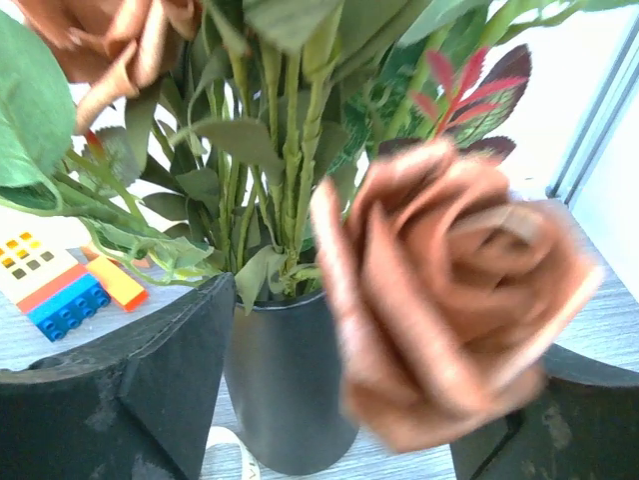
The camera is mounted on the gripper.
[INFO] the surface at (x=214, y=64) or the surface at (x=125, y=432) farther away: The surface at (x=214, y=64).
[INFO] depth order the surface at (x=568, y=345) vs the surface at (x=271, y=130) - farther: The surface at (x=568, y=345).
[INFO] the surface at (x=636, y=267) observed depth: 45.0 cm.
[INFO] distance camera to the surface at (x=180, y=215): 16.1 cm.
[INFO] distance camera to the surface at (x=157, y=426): 8.9 cm.
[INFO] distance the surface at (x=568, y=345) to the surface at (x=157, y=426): 42.0 cm.
